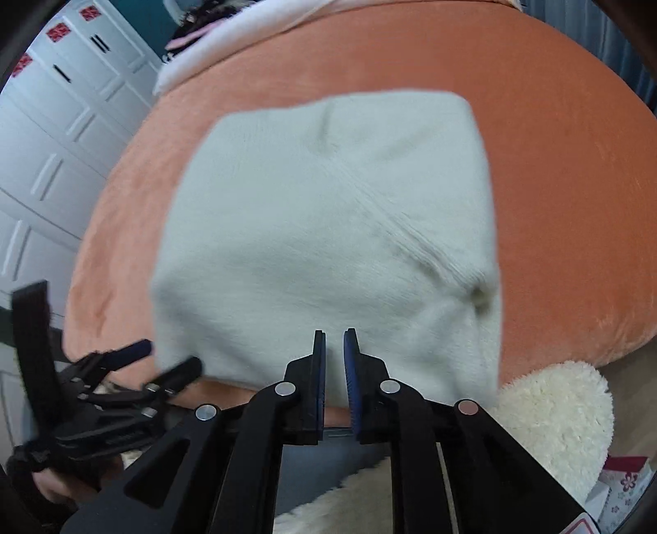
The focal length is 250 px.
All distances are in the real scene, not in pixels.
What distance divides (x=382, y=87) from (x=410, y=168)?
19.9cm

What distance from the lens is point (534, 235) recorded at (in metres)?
0.151

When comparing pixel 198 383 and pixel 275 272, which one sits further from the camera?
pixel 198 383

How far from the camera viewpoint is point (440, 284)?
0.427 feet

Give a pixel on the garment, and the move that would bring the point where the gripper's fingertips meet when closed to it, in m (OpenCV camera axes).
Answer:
[328,226], offset (-0.002, -0.068, 0.024)

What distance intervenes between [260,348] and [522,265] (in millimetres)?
192

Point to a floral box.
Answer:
[624, 481]

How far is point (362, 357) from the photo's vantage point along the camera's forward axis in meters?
0.101

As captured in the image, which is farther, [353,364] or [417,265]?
[417,265]

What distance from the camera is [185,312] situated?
0.545 ft

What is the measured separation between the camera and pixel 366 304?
0.140 metres

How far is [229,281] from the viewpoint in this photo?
160mm

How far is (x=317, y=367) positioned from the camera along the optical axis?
0.309ft

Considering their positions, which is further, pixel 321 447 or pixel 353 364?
pixel 321 447

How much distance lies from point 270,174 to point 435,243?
0.133 metres

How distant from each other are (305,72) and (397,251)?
1.340 feet

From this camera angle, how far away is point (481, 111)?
0.203 metres

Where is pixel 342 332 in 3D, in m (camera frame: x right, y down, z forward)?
(0.007, 0.030, 0.141)

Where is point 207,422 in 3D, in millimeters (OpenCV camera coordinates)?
(-37, 43, 62)
